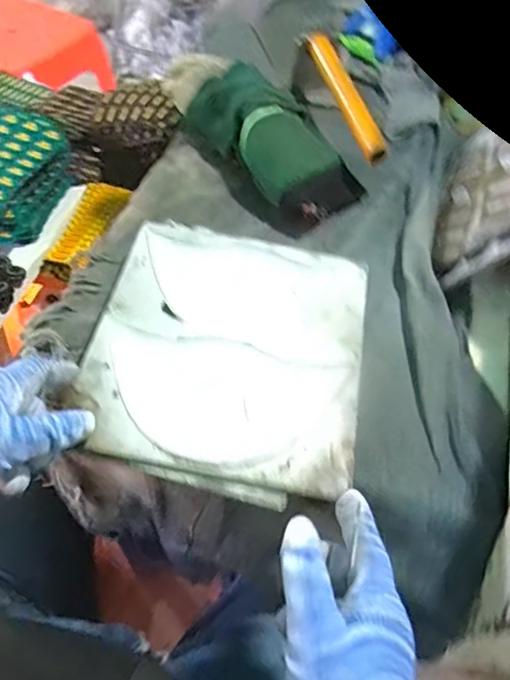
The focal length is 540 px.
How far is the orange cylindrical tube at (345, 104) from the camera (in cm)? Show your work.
Endpoints: (311, 33), (381, 159)
True size ≈ 15.8 cm
Size in pixels = sqrt((381 - 311)^2 + (159 - 33)^2) = 144 px
Depth = focal length * true size / size in pixels = 540 * 15.8 / 144 = 59.2 cm
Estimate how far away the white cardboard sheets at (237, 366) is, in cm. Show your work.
Endpoints: (80, 362), (356, 421)
True size ≈ 22.5 cm
Size in pixels = sqrt((356 - 80)^2 + (421 - 362)^2) = 282 px
Depth = focal length * true size / size in pixels = 540 * 22.5 / 282 = 43.1 cm
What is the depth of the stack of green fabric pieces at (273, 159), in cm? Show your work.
Endpoints: (209, 78), (320, 221)
True size ≈ 19.6 cm
Size in pixels = sqrt((320 - 209)^2 + (221 - 78)^2) = 181 px
Depth = focal length * true size / size in pixels = 540 * 19.6 / 181 = 58.5 cm
